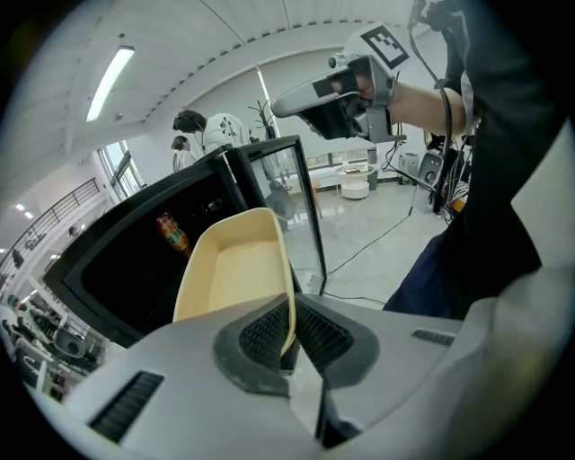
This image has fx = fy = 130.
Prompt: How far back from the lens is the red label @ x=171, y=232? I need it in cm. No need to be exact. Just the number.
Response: 29

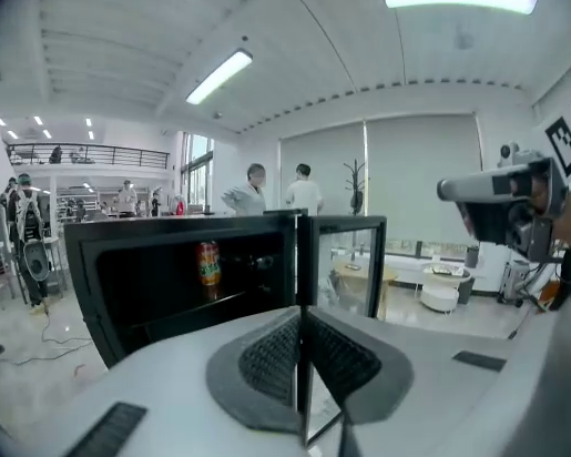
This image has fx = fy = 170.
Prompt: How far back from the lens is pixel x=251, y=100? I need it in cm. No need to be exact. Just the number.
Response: 230

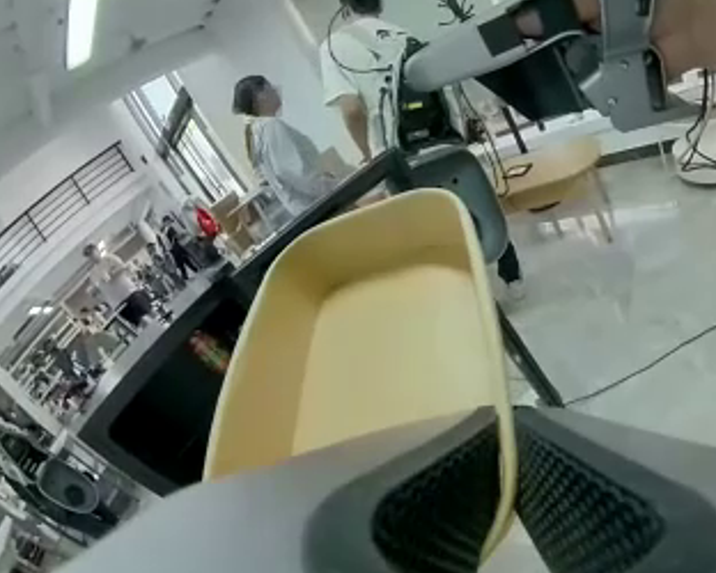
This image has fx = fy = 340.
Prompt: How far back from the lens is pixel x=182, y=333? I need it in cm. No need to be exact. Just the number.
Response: 58

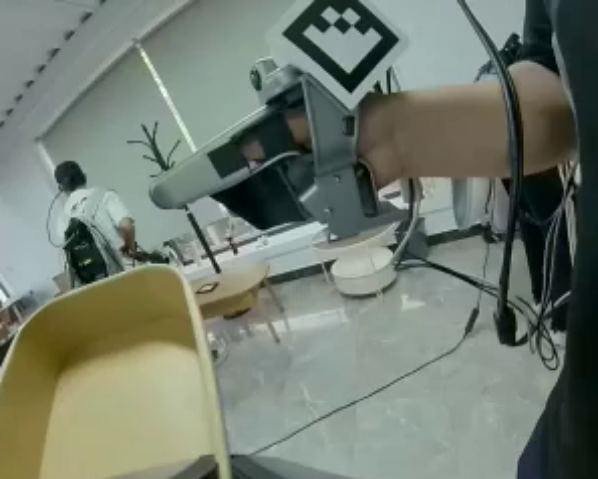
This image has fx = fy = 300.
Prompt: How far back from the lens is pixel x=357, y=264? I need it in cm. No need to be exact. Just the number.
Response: 215

